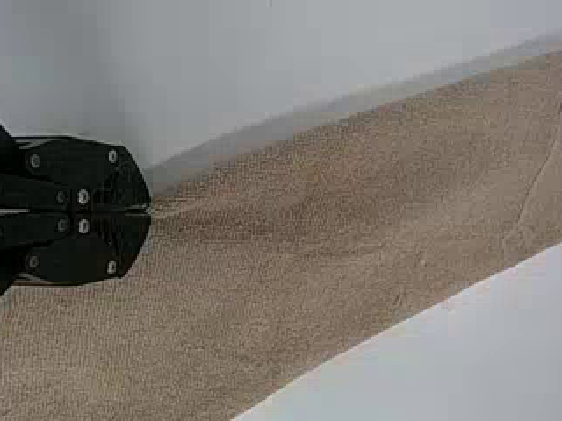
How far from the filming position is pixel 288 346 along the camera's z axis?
277 mm

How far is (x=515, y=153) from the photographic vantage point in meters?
0.303

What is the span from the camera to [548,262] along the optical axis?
1.224 feet

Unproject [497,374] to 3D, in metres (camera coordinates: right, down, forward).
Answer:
(0.219, 0.166, 0.385)

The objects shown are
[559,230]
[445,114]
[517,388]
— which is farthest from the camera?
[517,388]

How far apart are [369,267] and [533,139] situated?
0.169 metres

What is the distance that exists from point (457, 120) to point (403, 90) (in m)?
0.047

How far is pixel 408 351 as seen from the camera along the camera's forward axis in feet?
1.076

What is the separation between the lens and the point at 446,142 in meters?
0.280

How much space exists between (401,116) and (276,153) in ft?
0.309

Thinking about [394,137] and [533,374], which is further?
[533,374]

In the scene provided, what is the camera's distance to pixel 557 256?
0.377 metres

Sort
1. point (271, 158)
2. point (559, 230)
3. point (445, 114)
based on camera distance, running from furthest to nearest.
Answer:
point (559, 230)
point (445, 114)
point (271, 158)

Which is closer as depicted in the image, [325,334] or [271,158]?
[271,158]

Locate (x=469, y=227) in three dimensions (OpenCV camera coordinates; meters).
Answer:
(0.155, 0.014, 0.313)

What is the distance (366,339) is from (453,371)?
0.119 meters

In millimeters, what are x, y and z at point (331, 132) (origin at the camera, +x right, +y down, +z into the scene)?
(33, -51, 250)

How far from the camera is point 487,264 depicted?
1.078 ft

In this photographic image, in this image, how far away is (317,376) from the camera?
0.987 feet

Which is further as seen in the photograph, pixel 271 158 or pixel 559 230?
pixel 559 230

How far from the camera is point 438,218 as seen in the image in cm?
29.8

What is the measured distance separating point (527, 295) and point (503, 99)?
20.2cm

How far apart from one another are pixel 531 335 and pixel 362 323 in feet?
0.721
